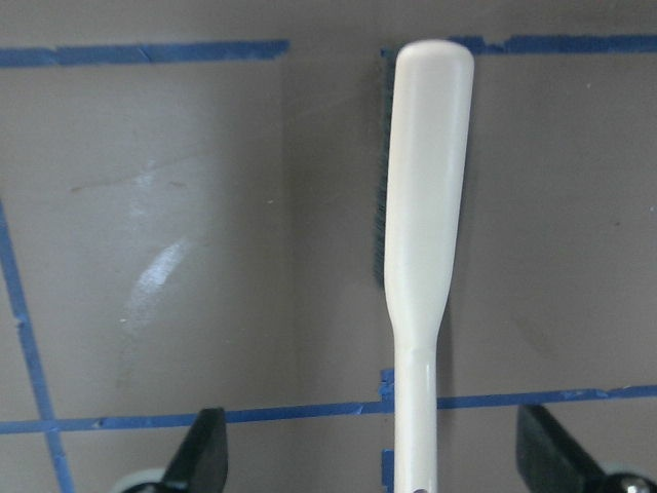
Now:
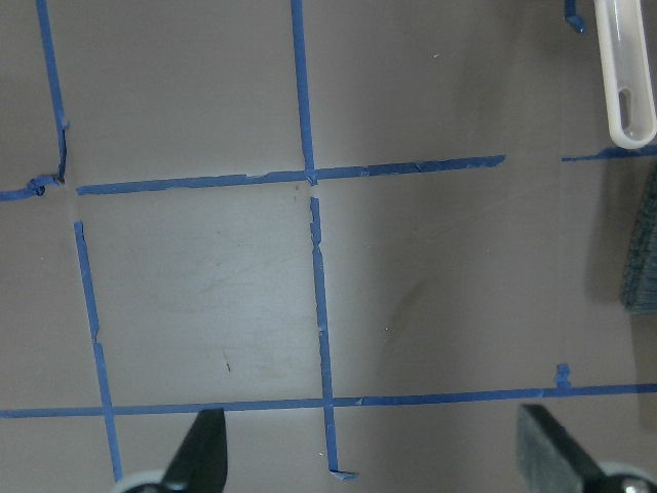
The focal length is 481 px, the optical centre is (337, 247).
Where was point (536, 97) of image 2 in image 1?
out of view
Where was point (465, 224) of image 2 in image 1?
[229, 157]
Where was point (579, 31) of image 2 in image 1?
out of view
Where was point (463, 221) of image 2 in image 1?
[225, 152]
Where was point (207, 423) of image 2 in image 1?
on the gripper
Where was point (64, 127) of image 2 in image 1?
out of view
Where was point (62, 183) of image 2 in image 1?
out of view
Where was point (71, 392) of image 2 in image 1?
out of view
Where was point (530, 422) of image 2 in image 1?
on the gripper
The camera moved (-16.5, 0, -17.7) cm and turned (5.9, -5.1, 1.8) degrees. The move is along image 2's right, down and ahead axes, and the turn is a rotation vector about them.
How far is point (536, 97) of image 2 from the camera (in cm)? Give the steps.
Match in image 1: out of view, so can't triangulate
Depth by eye: about 44.4 cm
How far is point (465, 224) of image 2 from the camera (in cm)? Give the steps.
Match in image 1: (229, 157)
Lens distortion: small
With the camera's turn undone = (229, 157) rotated by (-5.9, 5.1, -1.8) degrees = (272, 211)
Shift in x = 272 - 465 = -193 px
Pixels from centre = 272 - 337 = -65 px
Depth = (focal length * move right - pixels from centre * move ahead) / shift = (481 * (-16.5) - (-65) * (-17.7)) / (-193) = (-7936.5 - 1150.5) / (-193) = -9087 / (-193) = 47.1 cm
